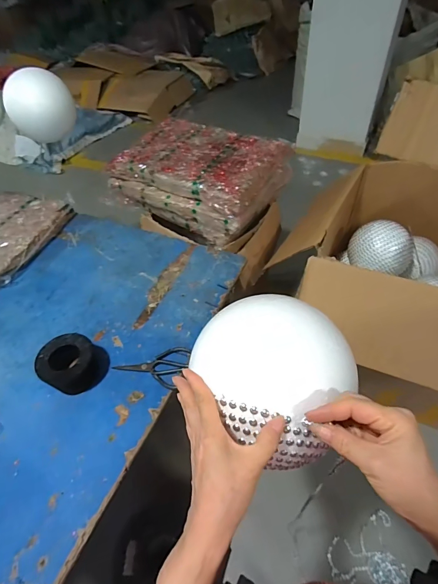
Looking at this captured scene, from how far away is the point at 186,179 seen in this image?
103.8 cm

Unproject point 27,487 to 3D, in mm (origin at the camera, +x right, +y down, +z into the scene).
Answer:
(-351, 358, 618)

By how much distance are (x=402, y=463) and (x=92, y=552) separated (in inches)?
45.59

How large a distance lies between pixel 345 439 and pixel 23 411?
2.268 feet

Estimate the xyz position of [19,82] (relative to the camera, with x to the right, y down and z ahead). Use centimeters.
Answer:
(-57.7, -60.6, 97.6)

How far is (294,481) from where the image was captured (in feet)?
3.760

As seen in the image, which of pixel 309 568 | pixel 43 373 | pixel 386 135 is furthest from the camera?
pixel 386 135

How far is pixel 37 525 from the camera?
0.580 m

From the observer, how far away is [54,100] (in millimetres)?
1013

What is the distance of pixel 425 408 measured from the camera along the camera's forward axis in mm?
1339

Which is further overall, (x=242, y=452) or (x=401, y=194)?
(x=401, y=194)

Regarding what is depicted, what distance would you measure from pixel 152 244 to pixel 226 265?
0.249 metres

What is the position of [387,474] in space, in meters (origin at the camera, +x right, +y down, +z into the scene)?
(0.128, 0.139, 0.257)

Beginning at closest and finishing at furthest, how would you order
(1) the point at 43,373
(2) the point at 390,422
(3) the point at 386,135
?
1. (2) the point at 390,422
2. (1) the point at 43,373
3. (3) the point at 386,135

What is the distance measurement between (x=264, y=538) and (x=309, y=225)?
3.423ft

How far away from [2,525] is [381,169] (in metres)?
1.517

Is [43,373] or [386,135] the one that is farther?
[386,135]

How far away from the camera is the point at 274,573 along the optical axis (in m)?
1.073

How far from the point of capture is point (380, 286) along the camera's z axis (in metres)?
0.853

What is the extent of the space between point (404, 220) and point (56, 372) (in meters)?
1.398

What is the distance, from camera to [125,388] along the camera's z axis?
73.1 centimetres

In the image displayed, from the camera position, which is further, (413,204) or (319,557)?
(413,204)

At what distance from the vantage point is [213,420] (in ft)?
1.021
